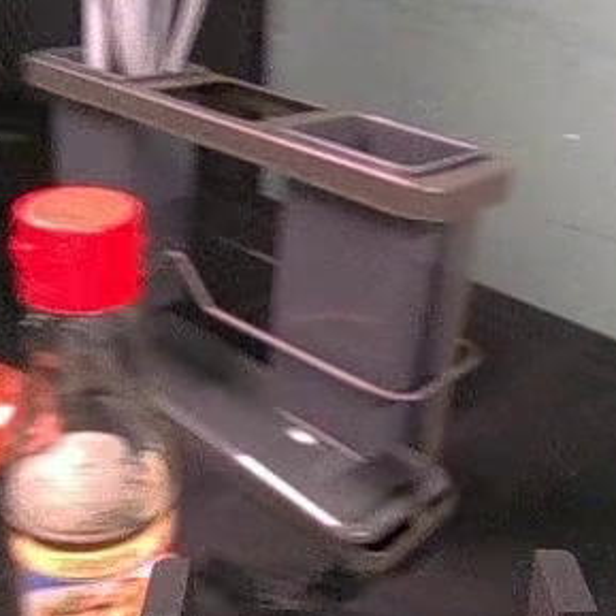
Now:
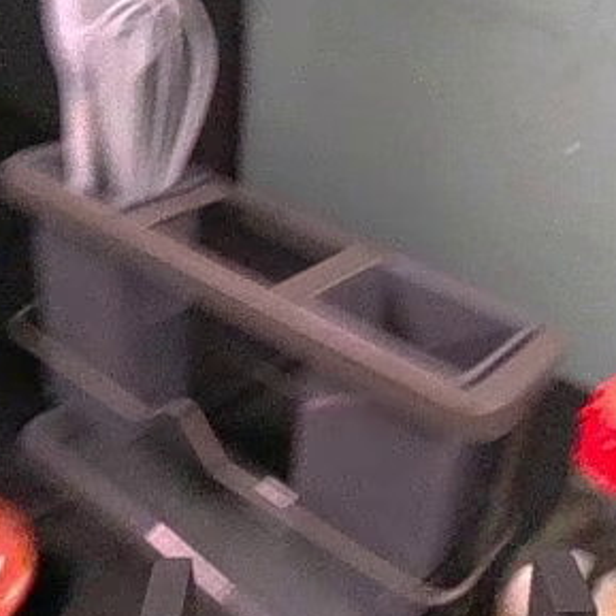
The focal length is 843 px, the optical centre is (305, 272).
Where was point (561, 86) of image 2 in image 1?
[557, 77]
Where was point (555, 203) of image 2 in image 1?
[554, 192]
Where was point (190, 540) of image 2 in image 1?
[186, 406]
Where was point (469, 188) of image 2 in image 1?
hidden
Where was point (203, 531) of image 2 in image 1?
[198, 401]
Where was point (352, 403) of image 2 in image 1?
[324, 217]
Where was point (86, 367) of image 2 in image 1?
hidden
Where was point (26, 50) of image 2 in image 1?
hidden
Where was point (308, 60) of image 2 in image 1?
[320, 68]
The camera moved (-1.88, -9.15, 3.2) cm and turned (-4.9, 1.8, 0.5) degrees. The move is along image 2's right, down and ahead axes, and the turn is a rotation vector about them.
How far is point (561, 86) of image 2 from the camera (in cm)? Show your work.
Same point in image 1: (557, 77)
Lens distortion: small
Corrected for the turn = (557, 77) rotated by (4.9, -1.8, -0.5) degrees = (532, -1)
Parallax in y = -1 - 86 = -87 px
Pixels from centre = -1 - 272 = -273 px
Depth = (focal length * move down - pixels from centre * move ahead) / parallax = (843 * (-9.15) - (-273) * 3.2) / (-87) = (-7713.45 - (-873.6)) / (-87) = -6839.85 / (-87) = 78.6 cm
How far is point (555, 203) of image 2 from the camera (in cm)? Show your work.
Same point in image 1: (554, 192)
Lens distortion: small
Corrected for the turn = (554, 192) rotated by (4.9, -1.8, -0.5) degrees = (527, 117)
Parallax in y = 117 - 203 = -86 px
Pixels from centre = 117 - 272 = -155 px
Depth = (focal length * move down - pixels from centre * move ahead) / parallax = (843 * (-9.15) - (-155) * 3.2) / (-86) = (-7713.45 - (-496)) / (-86) = -7217.45 / (-86) = 83.9 cm
